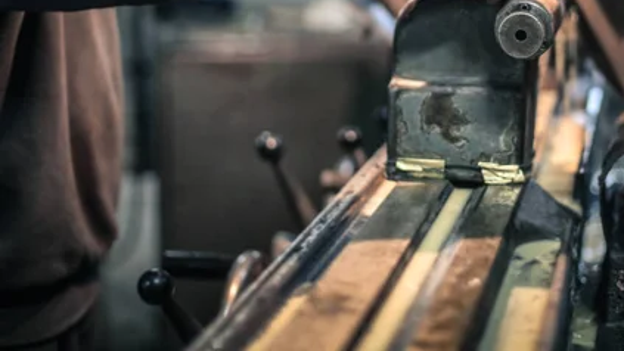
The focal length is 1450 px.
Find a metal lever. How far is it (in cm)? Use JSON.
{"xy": [286, 185], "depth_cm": 156.5}
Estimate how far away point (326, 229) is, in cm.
104.9
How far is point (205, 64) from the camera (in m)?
2.107
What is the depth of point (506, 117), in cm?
113.9
